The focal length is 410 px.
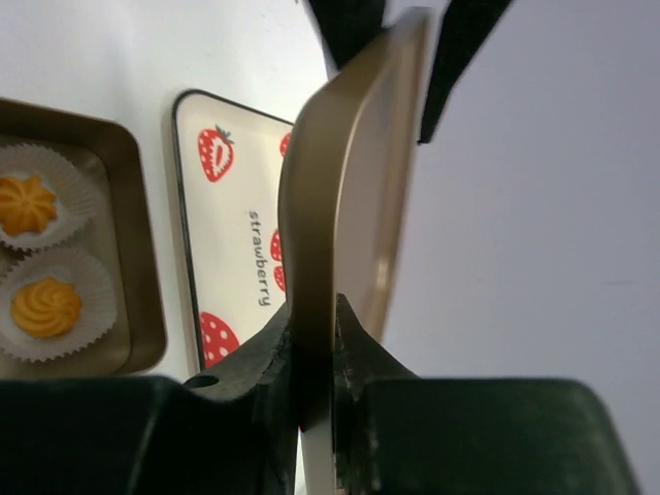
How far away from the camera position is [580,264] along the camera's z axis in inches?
18.41

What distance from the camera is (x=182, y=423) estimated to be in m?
0.033

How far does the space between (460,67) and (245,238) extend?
0.339 meters

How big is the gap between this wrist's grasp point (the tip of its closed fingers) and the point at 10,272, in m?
0.231

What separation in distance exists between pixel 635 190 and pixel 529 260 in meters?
0.132

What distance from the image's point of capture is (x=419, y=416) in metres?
0.032

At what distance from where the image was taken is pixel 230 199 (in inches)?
17.37

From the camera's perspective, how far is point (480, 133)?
1.738ft

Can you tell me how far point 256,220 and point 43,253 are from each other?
22.4cm

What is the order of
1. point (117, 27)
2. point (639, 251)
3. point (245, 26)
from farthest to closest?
point (245, 26), point (639, 251), point (117, 27)

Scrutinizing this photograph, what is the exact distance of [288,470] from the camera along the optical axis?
67 millimetres

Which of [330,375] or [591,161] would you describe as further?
[591,161]

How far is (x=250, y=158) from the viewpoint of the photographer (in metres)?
0.477

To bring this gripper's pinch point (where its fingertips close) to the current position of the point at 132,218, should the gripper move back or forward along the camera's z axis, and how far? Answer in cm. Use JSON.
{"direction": "forward", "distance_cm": 16.5}

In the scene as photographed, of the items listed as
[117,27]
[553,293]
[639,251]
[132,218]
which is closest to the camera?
[132,218]

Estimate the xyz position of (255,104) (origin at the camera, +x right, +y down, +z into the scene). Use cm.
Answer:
(-9.5, -18.1, 50.5)

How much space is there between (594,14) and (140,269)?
0.539 metres

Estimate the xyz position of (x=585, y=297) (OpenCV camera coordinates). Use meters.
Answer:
(0.293, 0.055, 0.466)

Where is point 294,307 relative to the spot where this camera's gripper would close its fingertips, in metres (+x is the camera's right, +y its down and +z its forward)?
(-0.004, -0.005, -0.049)

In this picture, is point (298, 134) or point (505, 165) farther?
point (505, 165)

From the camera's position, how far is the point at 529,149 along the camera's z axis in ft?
1.625

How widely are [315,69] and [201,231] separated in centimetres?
36.4

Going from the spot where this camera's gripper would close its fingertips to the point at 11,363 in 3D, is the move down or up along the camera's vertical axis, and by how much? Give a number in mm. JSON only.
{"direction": "down", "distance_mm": 55}

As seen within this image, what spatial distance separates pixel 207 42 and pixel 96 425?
1.681 feet

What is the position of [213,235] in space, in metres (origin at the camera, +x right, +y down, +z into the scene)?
(-0.120, -0.015, 0.414)

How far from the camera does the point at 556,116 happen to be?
1.564 feet

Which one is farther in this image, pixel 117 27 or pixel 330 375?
pixel 117 27
